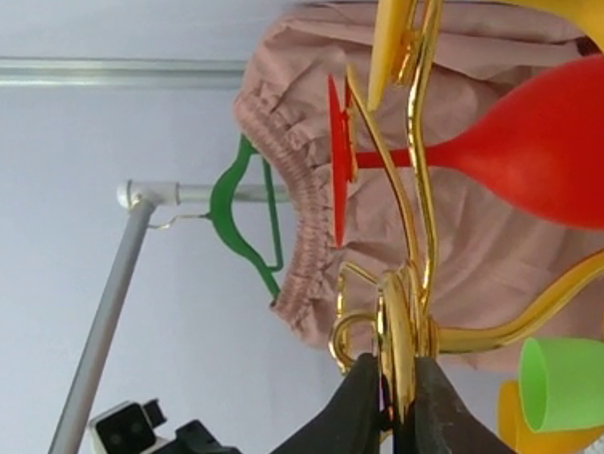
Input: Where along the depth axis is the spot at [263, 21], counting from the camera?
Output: 709 millimetres or so.
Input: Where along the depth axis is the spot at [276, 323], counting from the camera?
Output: 919 millimetres or so.
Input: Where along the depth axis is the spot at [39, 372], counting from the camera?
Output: 939 millimetres or so.
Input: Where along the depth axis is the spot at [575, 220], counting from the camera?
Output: 299 millimetres or so.
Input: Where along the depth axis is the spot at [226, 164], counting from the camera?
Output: 925 millimetres or so.
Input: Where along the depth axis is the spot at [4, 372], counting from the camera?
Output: 941 millimetres or so.
